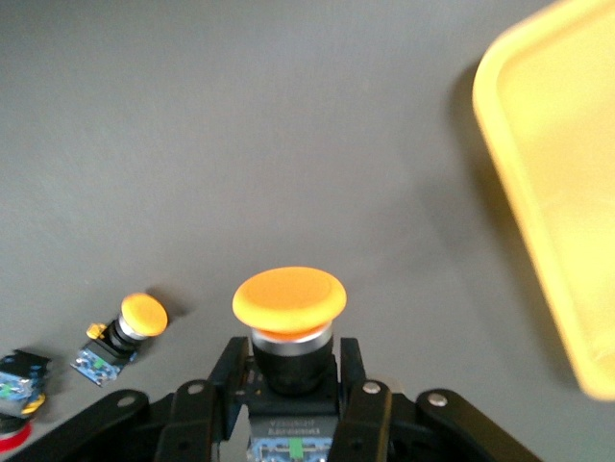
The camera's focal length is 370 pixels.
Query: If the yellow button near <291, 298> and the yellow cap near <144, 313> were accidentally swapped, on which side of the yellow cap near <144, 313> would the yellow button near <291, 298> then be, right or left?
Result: left
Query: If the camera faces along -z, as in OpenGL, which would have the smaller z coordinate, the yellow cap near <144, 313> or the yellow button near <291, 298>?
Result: the yellow cap
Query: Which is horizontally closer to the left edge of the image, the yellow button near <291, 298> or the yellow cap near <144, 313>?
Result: the yellow cap
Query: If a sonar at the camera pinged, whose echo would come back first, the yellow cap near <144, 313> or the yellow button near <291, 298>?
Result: the yellow button
